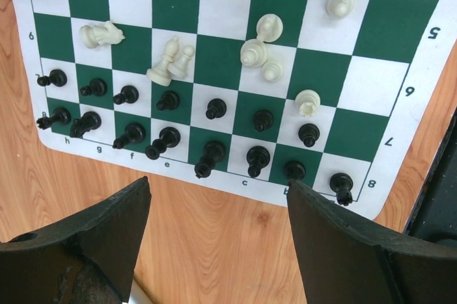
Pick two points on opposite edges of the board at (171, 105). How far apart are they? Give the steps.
Actual size ≈ 33.9 cm
Edge pixels: (32, 105), (426, 105)
Size in pixels = 426 - 32 = 394 px
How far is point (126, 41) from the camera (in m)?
0.226
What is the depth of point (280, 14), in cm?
19.0
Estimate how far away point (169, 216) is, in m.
0.293
